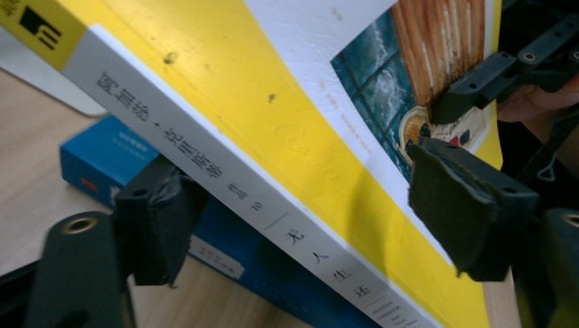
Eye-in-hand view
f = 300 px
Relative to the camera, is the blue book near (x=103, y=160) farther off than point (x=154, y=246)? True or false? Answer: true
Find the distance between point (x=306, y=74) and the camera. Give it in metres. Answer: Point (x=306, y=74) sits about 0.105 m away.
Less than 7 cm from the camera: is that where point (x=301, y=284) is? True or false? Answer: false
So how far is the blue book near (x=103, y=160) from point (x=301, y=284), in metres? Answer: Approximately 0.128 m.
